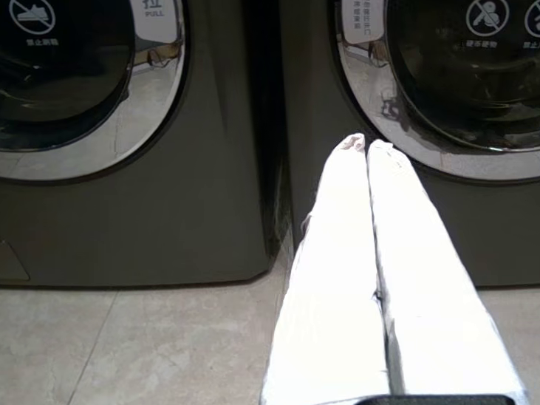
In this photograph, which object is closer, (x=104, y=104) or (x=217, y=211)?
(x=104, y=104)

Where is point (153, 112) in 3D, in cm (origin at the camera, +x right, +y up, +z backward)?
(-16.8, 13.2, -72.5)

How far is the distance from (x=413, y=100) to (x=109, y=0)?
0.420 m

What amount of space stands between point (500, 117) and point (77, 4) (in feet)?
1.972

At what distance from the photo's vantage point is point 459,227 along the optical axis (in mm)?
819

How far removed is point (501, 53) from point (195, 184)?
0.508 m

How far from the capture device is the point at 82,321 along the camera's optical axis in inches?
38.49

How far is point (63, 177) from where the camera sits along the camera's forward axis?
81.5cm

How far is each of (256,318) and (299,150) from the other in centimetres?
36.1

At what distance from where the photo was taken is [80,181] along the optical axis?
2.701 ft

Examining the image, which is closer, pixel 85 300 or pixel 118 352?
pixel 118 352

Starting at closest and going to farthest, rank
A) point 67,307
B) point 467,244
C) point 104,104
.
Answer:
point 104,104
point 467,244
point 67,307

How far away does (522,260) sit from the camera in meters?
0.867

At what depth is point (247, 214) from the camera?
0.867m

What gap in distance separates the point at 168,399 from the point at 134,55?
22.04 inches

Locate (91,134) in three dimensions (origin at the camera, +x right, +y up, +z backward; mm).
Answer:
(-266, 104, -756)

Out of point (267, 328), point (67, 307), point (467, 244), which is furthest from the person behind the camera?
point (67, 307)

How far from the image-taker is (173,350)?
35.80 inches

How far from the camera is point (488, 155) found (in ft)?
2.302

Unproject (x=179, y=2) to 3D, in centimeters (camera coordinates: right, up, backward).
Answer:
(-11.3, 25.4, -61.9)

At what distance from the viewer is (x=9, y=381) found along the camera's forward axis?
0.909 m

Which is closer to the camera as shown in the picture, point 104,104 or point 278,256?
point 104,104

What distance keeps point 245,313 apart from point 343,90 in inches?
19.35
